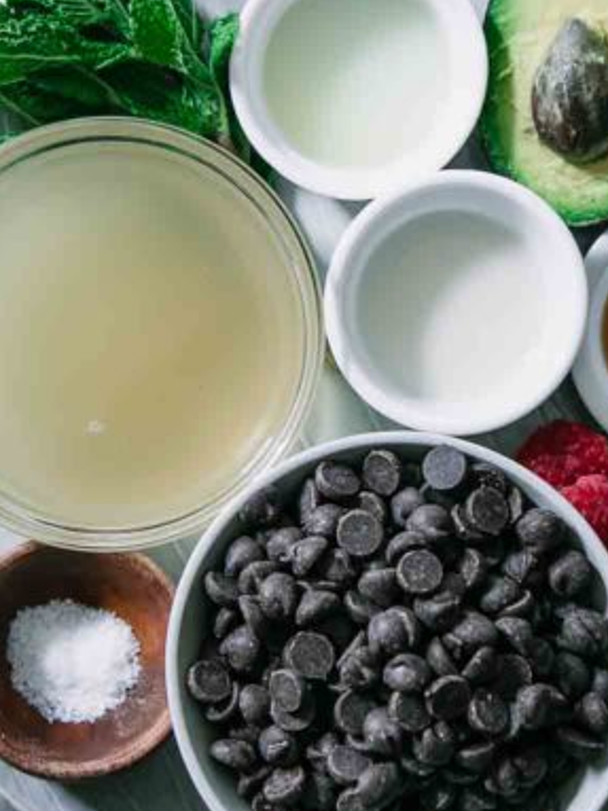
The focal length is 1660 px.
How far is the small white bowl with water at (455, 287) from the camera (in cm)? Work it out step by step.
Edge pixels: (456, 169), (456, 437)
Actual size ≈ 8.1 cm
Size in the image = 437 - 169 = 268 px
Depth = focal length · actual size / size in the image = 1660 · 8.1 / 268 = 50.2 cm
